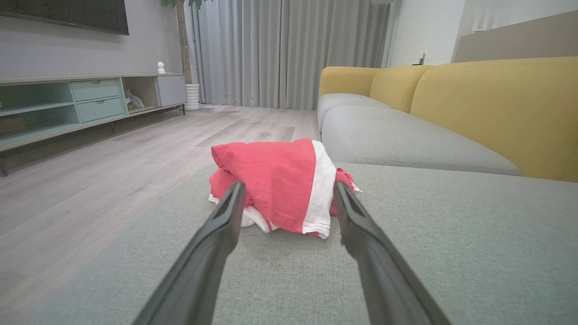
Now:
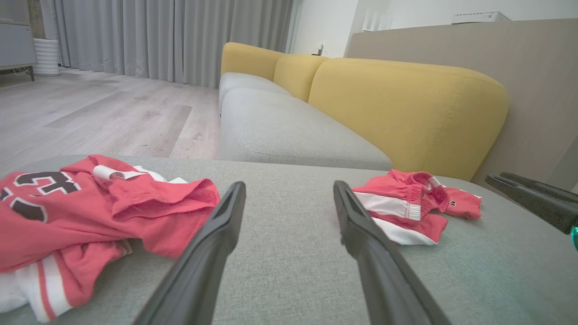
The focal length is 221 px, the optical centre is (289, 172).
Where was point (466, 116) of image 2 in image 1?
out of view
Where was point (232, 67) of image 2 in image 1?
[329, 89]
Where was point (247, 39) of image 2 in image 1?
[343, 62]
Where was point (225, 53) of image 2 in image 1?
[323, 77]
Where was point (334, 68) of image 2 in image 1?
[441, 75]
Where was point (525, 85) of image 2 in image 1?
out of view
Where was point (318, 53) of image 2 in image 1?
[419, 62]
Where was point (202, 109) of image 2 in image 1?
[303, 128]
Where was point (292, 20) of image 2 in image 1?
[388, 35]
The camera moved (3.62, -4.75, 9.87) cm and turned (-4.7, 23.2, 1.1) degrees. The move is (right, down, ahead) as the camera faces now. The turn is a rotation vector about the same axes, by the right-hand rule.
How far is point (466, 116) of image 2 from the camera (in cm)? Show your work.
Match in image 1: out of view, so can't triangulate
Depth ~ 66.7 cm
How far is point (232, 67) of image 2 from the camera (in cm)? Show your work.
Match in image 1: (329, 89)
Lens distortion: small
Without the rotation = (329, 89) rotated by (4.7, -23.2, -1.1) degrees = (236, 66)
Shift in x = 236 - 232 = 4 px, too small to triangulate
Depth ~ 257.6 cm
